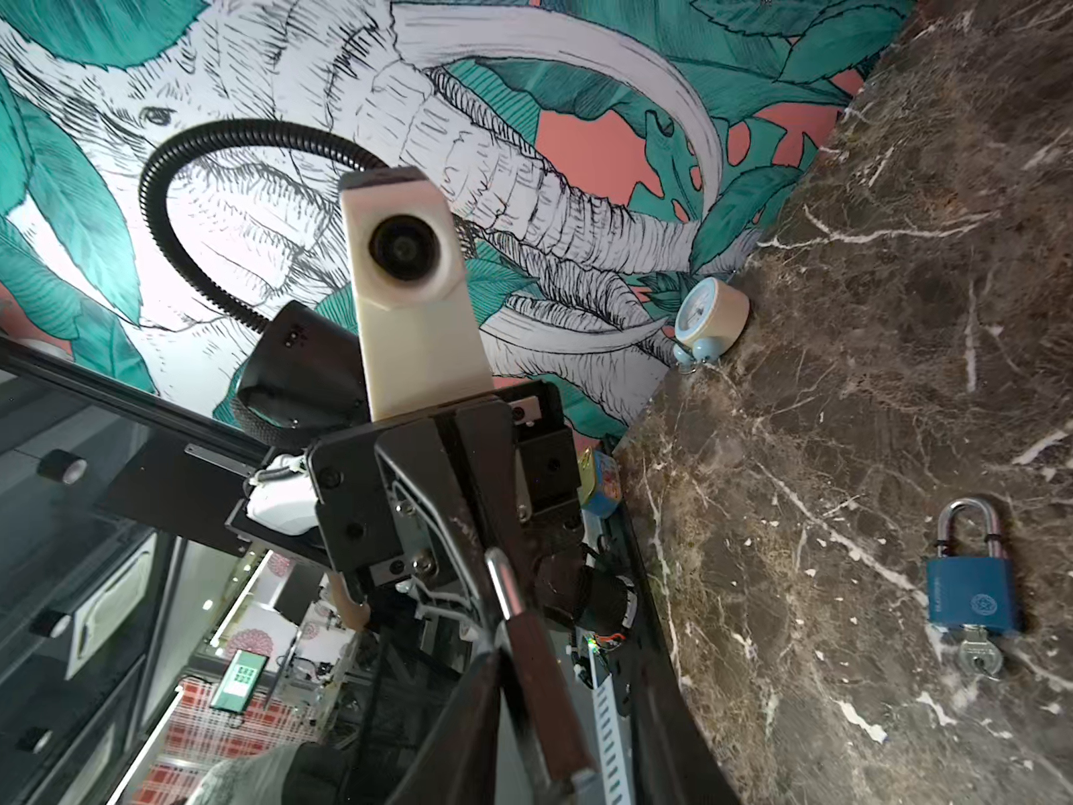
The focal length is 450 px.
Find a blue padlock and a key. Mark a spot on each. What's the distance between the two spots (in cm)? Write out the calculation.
Blue padlock: pixel (971, 582), depth ≈ 24.5 cm
Key: pixel (980, 655), depth ≈ 23.5 cm
Offset across the image ≈ 3.3 cm
Depth offset = 24.5 - 23.5 = 1.0 cm
Straight-line distance = sqrt(offset across the image^2 + depth offset^2) = sqrt(3.3^2 + 1.0^2) = 3.4 cm
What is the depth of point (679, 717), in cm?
7.1
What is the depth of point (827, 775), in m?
0.282
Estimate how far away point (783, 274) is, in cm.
52.4
